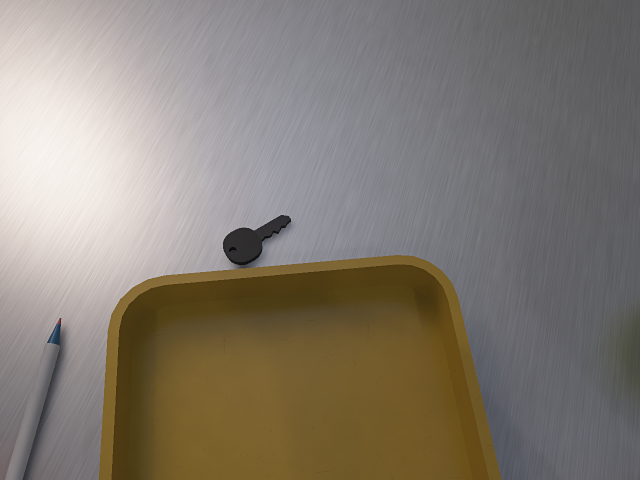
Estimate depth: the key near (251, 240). 32.3 cm
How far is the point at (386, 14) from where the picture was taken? 41.6 cm
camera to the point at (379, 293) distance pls 31.1 cm
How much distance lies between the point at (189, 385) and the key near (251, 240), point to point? 8.3 cm
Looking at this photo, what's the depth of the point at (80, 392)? 28.6 cm
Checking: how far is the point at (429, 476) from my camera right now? 26.9 cm
